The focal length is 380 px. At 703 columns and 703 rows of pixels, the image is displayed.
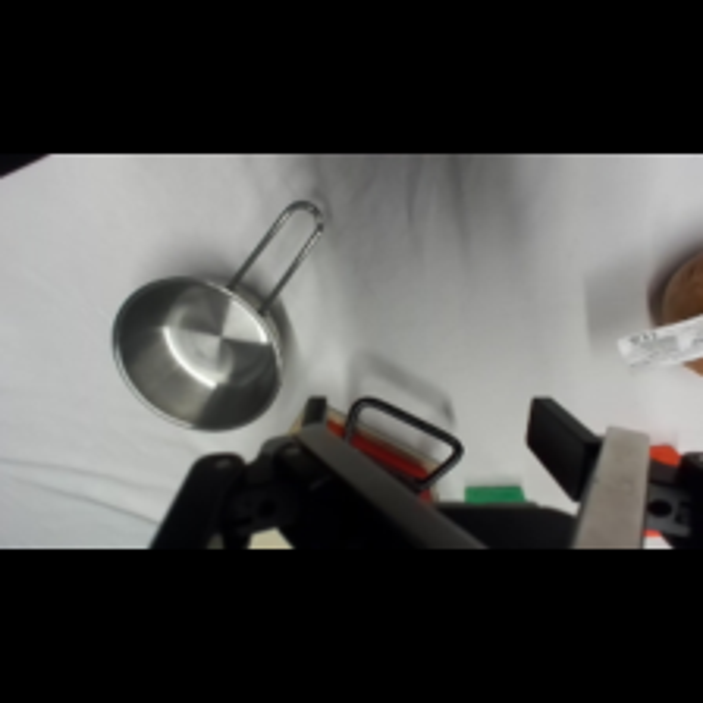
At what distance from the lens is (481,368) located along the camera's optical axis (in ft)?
1.104

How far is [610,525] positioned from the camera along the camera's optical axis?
74 millimetres

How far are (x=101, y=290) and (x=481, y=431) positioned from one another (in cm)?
36.7

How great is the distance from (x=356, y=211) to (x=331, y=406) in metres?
0.176

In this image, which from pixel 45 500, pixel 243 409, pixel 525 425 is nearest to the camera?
pixel 243 409

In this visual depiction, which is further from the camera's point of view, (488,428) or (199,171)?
(488,428)

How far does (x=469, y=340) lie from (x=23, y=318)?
1.314ft

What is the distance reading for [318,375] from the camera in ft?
1.147

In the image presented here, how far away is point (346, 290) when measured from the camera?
0.316 metres

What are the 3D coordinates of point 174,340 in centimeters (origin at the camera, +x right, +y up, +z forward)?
(-16.1, 1.4, 34.2)

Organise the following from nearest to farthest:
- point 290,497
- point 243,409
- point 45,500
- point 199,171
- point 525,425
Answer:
point 290,497
point 199,171
point 243,409
point 525,425
point 45,500

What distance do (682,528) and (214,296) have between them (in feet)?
1.027

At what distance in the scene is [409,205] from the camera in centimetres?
28.6

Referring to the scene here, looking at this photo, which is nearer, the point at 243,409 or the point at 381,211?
the point at 381,211

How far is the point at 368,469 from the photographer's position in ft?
0.294

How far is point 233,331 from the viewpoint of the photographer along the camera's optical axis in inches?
13.27

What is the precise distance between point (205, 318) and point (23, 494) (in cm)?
32.8

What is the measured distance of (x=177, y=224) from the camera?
0.302 meters

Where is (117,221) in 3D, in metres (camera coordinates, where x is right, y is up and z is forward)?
(-0.189, 0.109, 0.304)

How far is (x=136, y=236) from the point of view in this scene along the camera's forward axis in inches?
12.14

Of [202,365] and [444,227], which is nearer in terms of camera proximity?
[444,227]

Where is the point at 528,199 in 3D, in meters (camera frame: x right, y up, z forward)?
(0.129, 0.116, 0.279)

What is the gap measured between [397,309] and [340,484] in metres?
0.246
